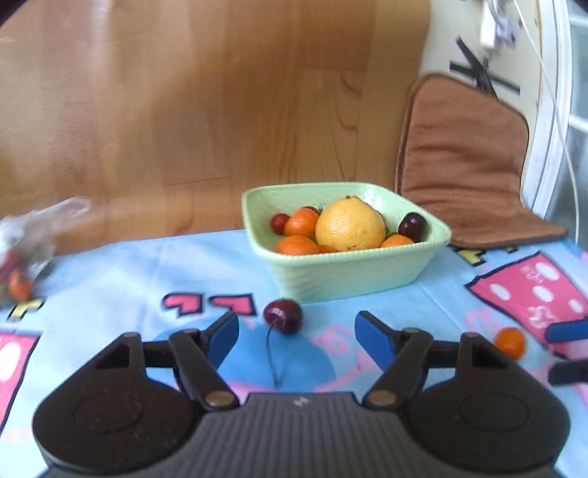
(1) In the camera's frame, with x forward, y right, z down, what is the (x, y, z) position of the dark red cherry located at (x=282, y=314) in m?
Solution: (0.177, -0.012, 0.040)
